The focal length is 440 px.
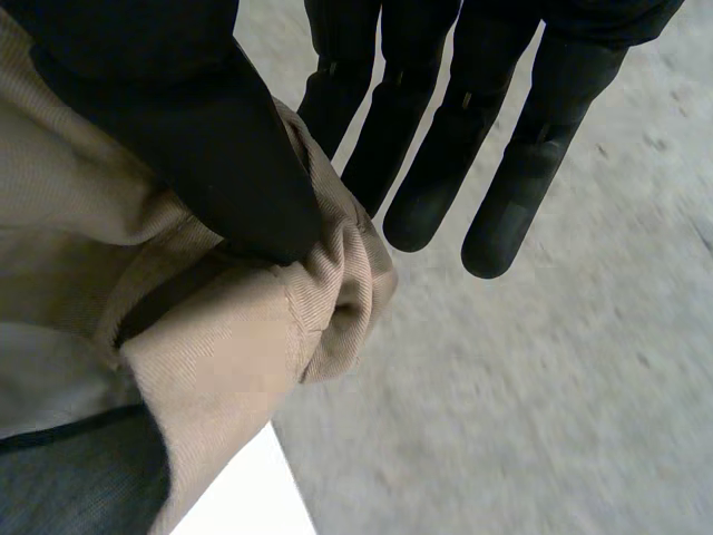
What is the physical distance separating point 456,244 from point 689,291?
261 millimetres

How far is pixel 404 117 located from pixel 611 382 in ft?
1.572

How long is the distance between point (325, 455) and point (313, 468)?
2.5cm

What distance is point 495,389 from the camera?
20.65 inches

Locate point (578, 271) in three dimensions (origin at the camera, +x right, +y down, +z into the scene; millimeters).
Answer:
(265, 9, 513)

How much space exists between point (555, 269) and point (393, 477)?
1.057 ft

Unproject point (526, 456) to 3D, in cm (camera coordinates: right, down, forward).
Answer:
(20.4, 22.6, 51.3)

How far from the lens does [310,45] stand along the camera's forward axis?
0.603 metres

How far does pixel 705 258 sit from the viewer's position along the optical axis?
486 mm

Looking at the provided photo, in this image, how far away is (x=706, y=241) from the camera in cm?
48.6

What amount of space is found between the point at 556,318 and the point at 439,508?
270 mm

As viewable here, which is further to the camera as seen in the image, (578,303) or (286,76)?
(286,76)

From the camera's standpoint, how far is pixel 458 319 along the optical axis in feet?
1.767

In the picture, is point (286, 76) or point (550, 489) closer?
point (550, 489)

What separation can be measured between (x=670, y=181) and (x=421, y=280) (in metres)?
0.305

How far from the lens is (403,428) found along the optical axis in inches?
21.44

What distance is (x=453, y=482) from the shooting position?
52.8cm

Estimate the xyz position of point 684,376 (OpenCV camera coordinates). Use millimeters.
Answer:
(369, 125, 483)

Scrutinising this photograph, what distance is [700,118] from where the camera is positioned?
49.5cm

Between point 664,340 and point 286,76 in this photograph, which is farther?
point 286,76

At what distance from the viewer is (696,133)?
49.5 centimetres
